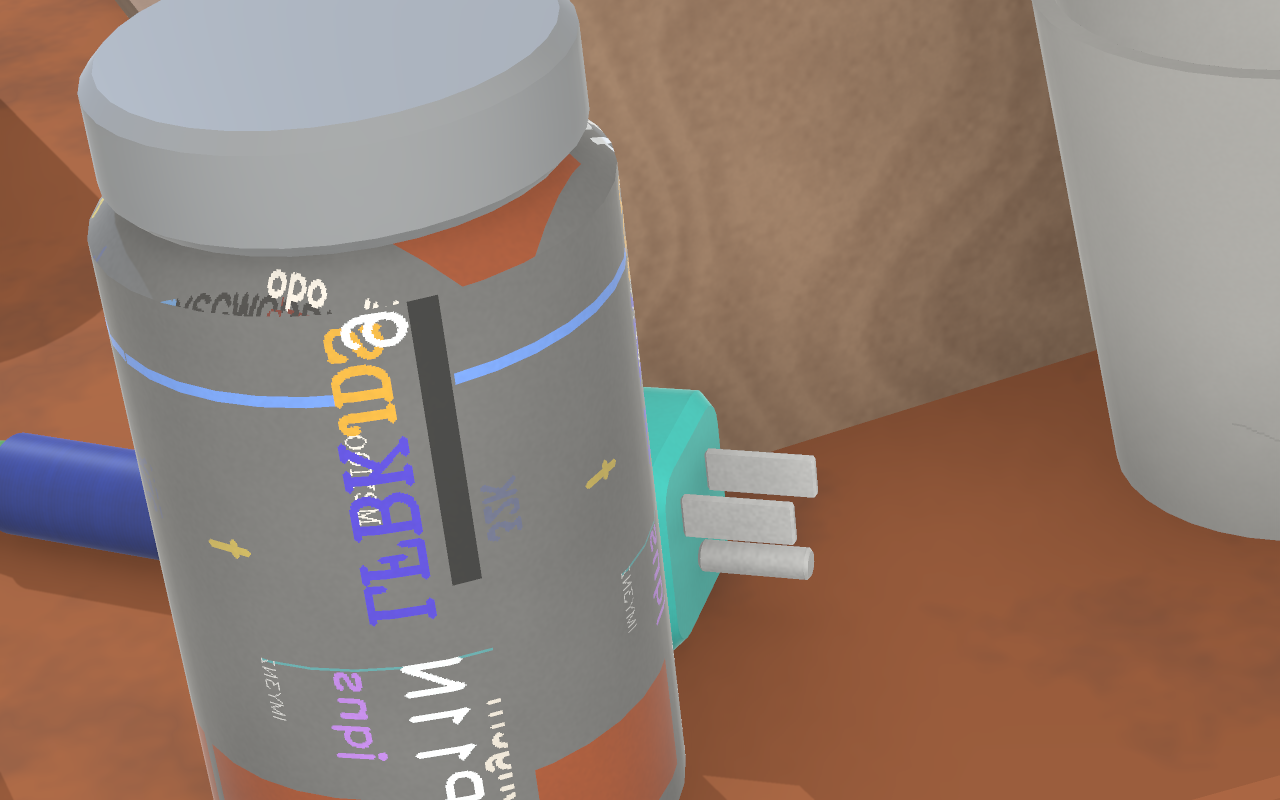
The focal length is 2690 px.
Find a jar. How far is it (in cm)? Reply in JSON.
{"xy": [386, 397], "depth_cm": 29.7}
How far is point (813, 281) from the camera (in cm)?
42.9
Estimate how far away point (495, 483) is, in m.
0.306
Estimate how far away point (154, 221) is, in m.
0.296
